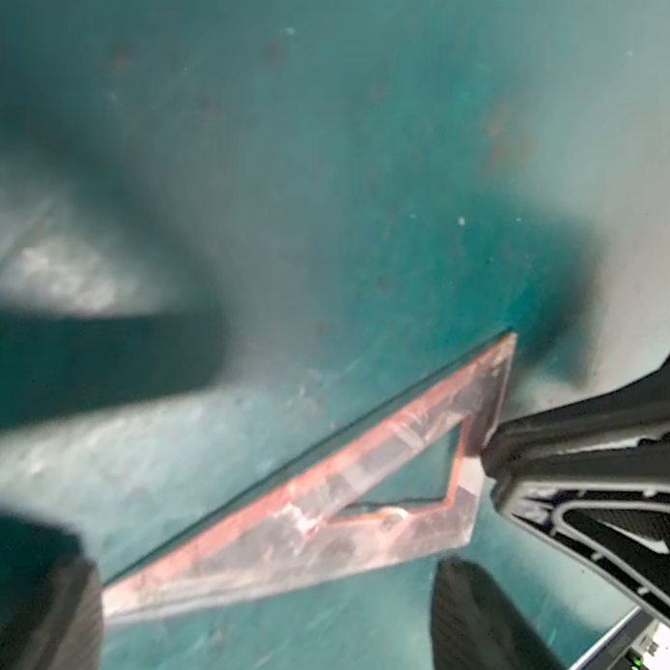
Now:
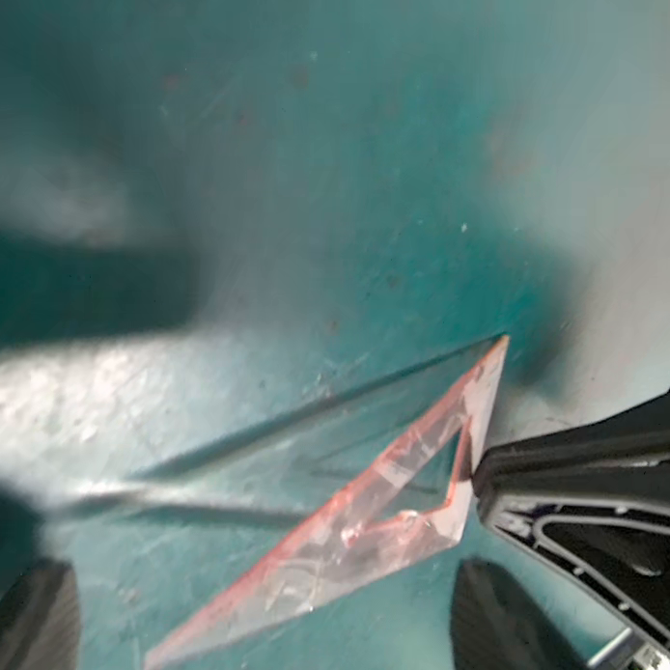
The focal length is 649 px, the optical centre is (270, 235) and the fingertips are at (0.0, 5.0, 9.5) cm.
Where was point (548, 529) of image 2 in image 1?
[569, 515]
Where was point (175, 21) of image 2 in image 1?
out of view
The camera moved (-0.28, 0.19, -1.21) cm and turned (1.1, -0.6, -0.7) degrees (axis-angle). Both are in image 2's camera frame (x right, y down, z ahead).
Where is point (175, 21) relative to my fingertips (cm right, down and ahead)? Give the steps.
In image 1: out of view, so can't triangulate
Depth by eye ~ 8.1 cm
Right of the camera ~ -1.2 cm
Down from the camera ~ -2.5 cm
Offset = (right, down, depth) - fingertips = (-1.2, -2.5, 8.1) - (0.0, 5.0, 9.5) = (-1.2, -7.5, -1.4) cm
If I closed now, would that point be between the fingertips? no
